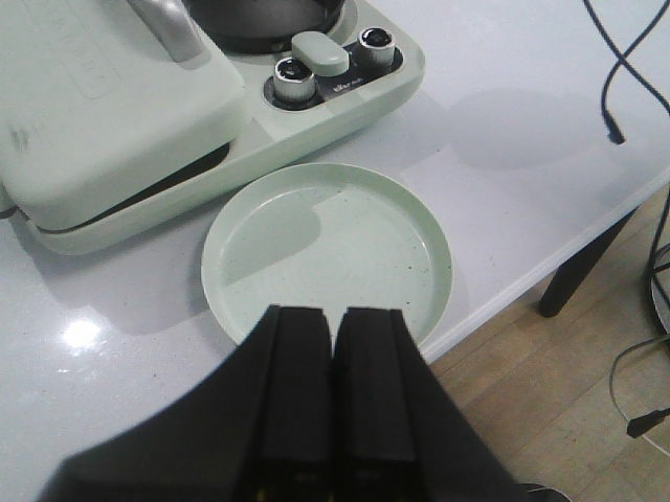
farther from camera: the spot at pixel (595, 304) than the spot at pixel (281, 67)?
yes

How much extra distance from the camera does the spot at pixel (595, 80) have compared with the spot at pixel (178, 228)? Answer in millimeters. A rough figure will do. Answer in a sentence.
The distance from the camera to the spot at pixel (595, 80) minus the distance to the spot at pixel (178, 228) comes out to 139 millimeters.

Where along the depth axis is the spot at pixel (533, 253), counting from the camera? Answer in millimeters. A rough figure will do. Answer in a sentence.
Measured from the camera, the spot at pixel (533, 253) is 417 millimeters away.

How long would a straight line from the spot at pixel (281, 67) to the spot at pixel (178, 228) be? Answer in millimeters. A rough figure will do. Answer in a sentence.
Measured in 3D, the distance from the spot at pixel (281, 67) to the spot at pixel (178, 228) is 152 millimeters.

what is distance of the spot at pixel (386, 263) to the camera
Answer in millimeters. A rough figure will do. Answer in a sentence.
The camera sees the spot at pixel (386, 263) at a depth of 398 millimeters.

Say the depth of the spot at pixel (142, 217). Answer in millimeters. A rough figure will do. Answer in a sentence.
The distance from the camera to the spot at pixel (142, 217) comes out to 358 millimeters.

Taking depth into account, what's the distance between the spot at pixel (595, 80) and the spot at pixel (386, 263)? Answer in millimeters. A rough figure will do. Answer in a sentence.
The 3D distance between the spot at pixel (595, 80) and the spot at pixel (386, 263) comes to 334 millimeters.

